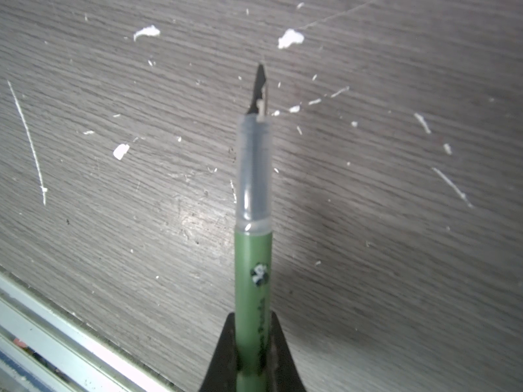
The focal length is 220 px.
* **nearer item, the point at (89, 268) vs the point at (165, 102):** point at (165, 102)
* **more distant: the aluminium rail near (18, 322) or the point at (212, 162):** aluminium rail near (18, 322)
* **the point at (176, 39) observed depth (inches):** 4.3
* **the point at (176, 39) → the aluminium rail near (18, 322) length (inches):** 8.8
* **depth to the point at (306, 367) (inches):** 4.4
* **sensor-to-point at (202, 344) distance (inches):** 4.9
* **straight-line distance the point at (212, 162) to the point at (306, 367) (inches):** 4.3
